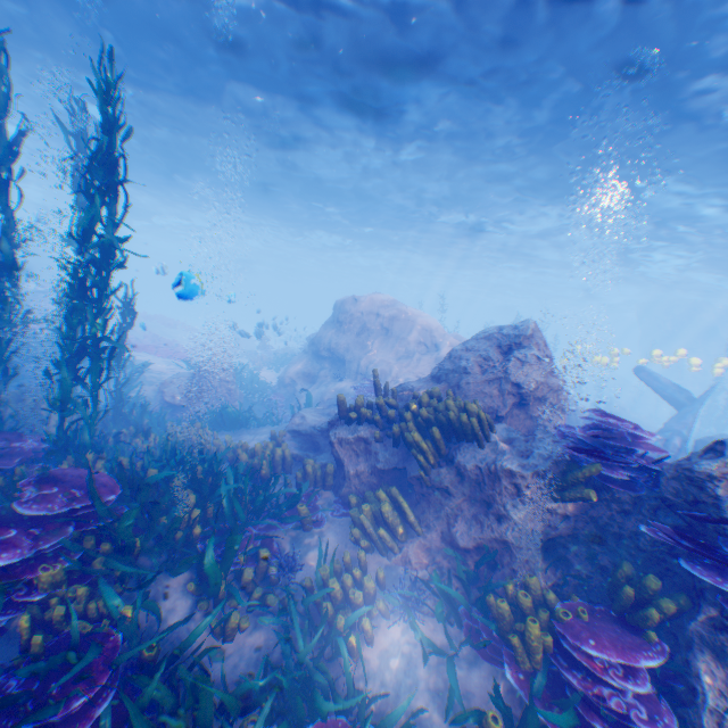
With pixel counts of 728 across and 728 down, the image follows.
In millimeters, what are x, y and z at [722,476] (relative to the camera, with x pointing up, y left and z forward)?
(-1183, -3788, 3842)

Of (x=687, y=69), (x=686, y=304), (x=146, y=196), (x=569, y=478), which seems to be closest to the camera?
(x=569, y=478)

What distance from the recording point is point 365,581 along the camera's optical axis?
474cm

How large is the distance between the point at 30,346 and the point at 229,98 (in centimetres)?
1272

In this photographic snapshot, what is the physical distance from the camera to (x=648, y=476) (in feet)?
15.3

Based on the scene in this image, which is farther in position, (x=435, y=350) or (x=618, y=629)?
(x=435, y=350)

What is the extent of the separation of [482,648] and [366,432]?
3.53 metres

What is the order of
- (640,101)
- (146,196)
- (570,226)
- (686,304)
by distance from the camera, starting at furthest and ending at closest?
(686,304) → (146,196) → (570,226) → (640,101)

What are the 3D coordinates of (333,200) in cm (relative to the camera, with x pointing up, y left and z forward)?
(1198, 221, 2672)

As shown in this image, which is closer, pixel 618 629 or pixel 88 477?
pixel 618 629

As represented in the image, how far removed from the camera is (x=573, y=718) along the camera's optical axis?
125 inches

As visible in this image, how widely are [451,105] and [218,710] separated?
1718cm

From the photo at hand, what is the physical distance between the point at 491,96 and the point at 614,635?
1527 centimetres

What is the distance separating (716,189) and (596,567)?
20.1 m

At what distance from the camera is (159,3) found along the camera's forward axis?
11.2m

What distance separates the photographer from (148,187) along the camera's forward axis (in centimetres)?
3162

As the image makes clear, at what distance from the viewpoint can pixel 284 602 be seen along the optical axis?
193 inches

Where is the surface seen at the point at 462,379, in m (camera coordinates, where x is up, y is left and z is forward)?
(-0.31, -1.97, 7.29)

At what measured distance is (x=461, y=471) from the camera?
554cm

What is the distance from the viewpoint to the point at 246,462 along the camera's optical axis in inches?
270

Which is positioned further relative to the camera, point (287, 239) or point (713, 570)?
point (287, 239)

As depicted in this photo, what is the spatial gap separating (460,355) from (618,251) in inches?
1062

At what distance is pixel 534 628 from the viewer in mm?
3609
